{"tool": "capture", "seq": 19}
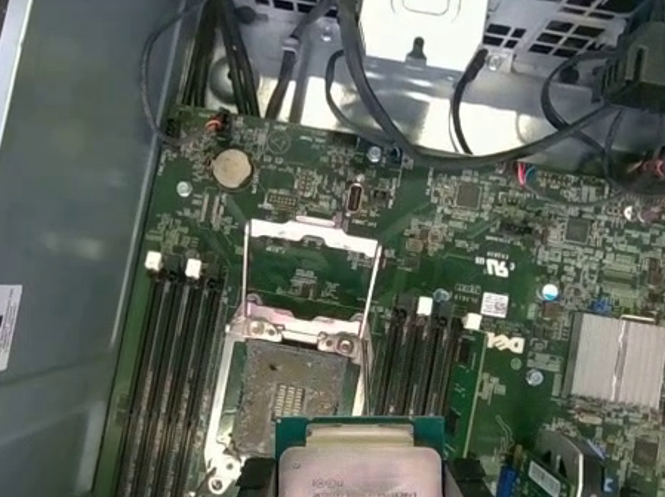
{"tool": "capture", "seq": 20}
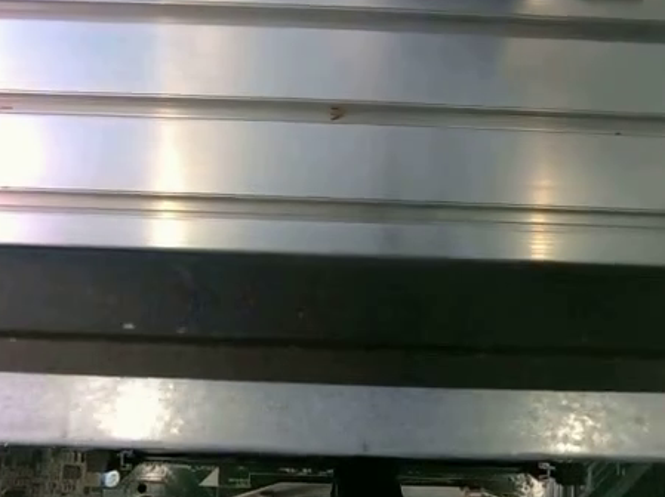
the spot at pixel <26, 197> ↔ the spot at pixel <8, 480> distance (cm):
11
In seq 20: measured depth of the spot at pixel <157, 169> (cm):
23
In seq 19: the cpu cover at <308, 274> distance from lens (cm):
30
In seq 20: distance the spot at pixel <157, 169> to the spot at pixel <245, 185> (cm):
4
